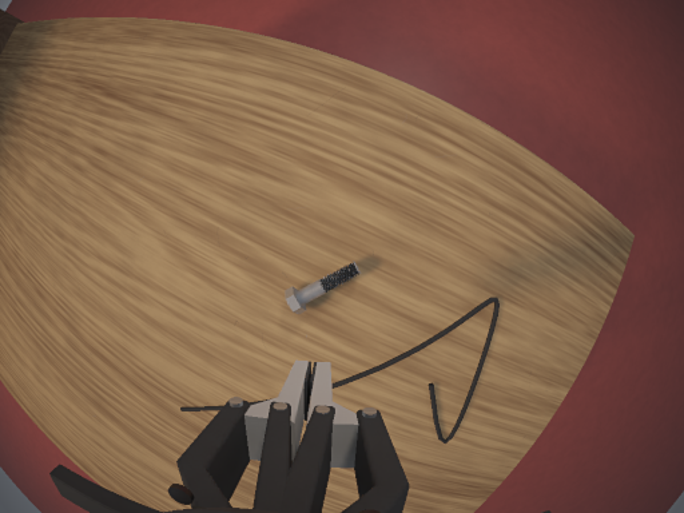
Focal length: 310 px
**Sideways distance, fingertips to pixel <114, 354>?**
left: 233 mm

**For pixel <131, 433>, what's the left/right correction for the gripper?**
left: 239 mm

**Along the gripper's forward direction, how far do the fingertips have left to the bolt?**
93 mm

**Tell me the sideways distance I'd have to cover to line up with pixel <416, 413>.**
right: 80 mm

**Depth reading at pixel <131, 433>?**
264 mm

